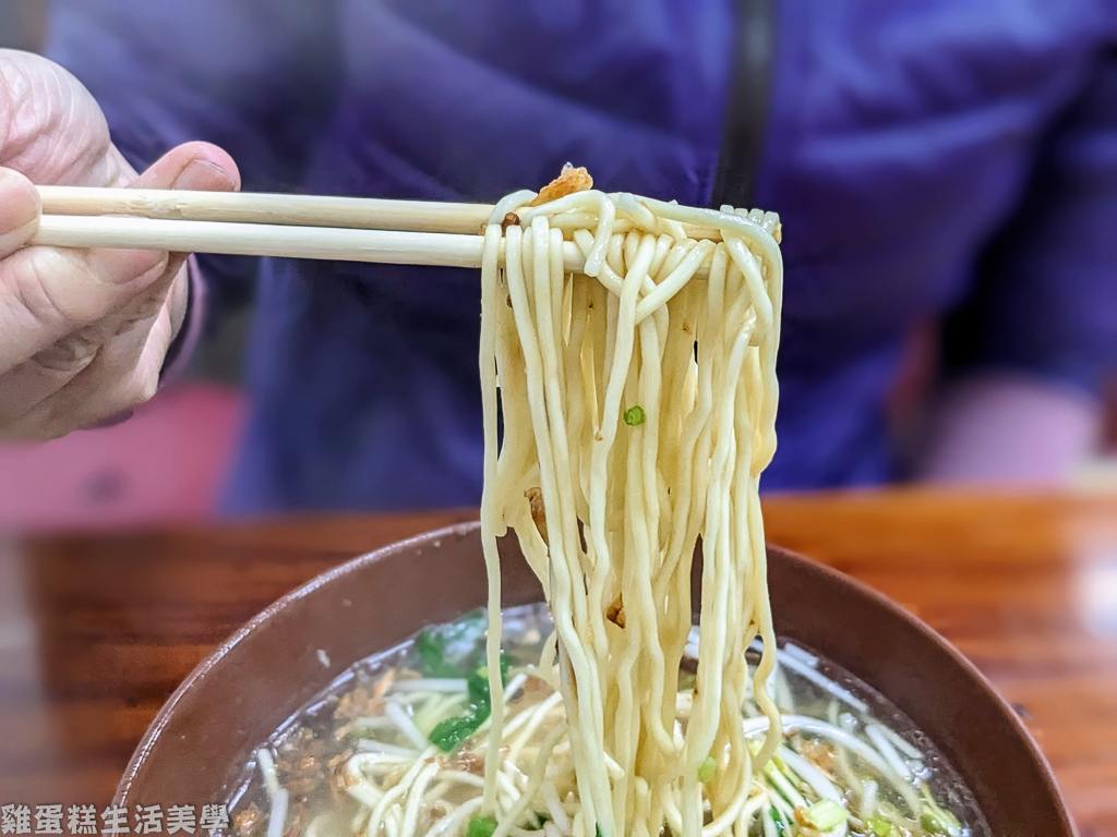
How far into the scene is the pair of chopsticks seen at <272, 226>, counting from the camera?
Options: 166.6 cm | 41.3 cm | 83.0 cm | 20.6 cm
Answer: 20.6 cm
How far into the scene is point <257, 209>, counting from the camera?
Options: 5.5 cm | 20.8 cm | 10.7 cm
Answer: 20.8 cm
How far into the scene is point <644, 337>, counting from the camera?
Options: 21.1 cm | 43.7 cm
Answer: 21.1 cm
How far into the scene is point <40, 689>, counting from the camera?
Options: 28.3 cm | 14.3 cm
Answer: 28.3 cm
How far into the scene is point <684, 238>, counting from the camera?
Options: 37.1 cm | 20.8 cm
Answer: 20.8 cm
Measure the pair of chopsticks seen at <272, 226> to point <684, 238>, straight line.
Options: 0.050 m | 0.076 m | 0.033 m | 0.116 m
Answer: 0.076 m
